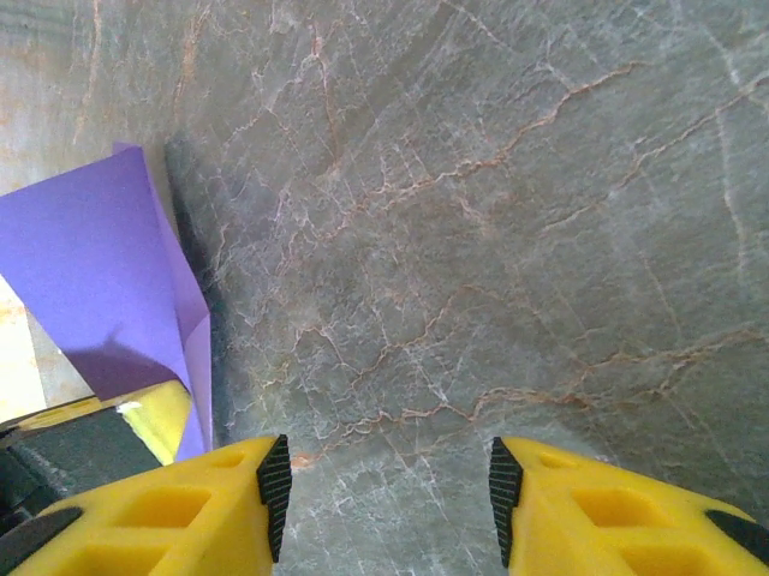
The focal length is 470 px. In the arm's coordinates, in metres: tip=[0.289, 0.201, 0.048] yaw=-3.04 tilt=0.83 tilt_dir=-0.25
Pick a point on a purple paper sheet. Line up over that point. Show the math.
Purple paper sheet: pixel (91, 258)
Going straight down, the gripper lands at: (484, 408)
Gap right in the picture ≈ -0.162 m
Gap up in the picture ≈ 0.026 m
Picture right, in the arm's axes = (cos(yaw), sin(yaw)) = (cos(-3.04), sin(-3.04)) = (-0.995, -0.101)
Picture up, in the arm's axes = (-sin(yaw), cos(yaw)) = (0.101, -0.995)
Move = gap right × picture right + gap up × picture up = -0.162 × (-0.995, -0.101) + 0.026 × (0.101, -0.995) = (0.164, -0.010) m
Target = tip + move = (0.289, 0.201) + (0.164, -0.010) = (0.453, 0.191) m
Length of the move = √(0.164² + (-0.010)²) = 0.164 m
Lined up to begin with (within 0.02 m)? 0.164 ≥ 0.02, so no
